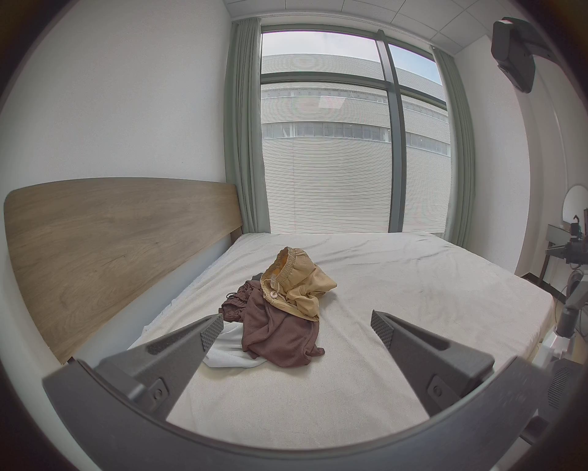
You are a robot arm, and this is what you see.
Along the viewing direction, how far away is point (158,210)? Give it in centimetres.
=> 52.0 centimetres
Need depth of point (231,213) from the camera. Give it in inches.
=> 49.6 inches
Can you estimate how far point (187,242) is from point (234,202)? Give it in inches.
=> 28.8 inches
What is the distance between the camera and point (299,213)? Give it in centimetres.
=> 160.3 centimetres
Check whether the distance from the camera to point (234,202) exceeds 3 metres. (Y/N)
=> N
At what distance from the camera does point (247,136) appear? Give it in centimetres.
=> 124.4 centimetres
